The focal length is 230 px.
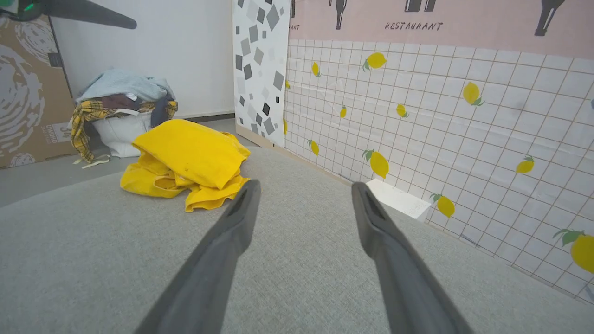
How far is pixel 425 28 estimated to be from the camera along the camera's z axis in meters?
0.645

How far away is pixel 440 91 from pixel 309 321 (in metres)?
0.718

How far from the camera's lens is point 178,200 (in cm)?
31.4

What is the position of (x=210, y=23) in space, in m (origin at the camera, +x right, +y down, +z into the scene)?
(-0.612, -1.013, 1.593)

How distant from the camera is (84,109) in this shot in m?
1.042

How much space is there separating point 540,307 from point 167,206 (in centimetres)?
42.2

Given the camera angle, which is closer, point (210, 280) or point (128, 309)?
point (210, 280)

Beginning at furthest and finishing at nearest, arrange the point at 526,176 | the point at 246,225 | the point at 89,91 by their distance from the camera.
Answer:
1. the point at 89,91
2. the point at 526,176
3. the point at 246,225

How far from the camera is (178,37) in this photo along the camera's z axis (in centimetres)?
151.7

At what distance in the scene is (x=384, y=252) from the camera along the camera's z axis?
7.5 centimetres

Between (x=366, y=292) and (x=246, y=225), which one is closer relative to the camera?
(x=246, y=225)

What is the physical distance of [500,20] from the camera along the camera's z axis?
52.5 cm

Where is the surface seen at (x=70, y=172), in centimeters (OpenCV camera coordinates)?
(-110.5, 3.0, 107.4)

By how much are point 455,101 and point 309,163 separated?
2.139 ft

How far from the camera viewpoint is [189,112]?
5.805 ft

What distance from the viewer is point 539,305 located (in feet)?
0.663

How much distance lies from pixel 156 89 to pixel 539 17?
4.848ft

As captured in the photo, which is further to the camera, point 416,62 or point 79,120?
point 79,120

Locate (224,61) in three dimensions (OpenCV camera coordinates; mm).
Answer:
(-559, -819, 1762)

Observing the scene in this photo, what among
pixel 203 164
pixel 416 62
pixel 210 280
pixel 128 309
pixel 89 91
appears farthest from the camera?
pixel 89 91

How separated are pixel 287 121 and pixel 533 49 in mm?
915

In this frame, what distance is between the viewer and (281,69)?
1120mm

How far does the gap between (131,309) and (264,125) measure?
1237mm
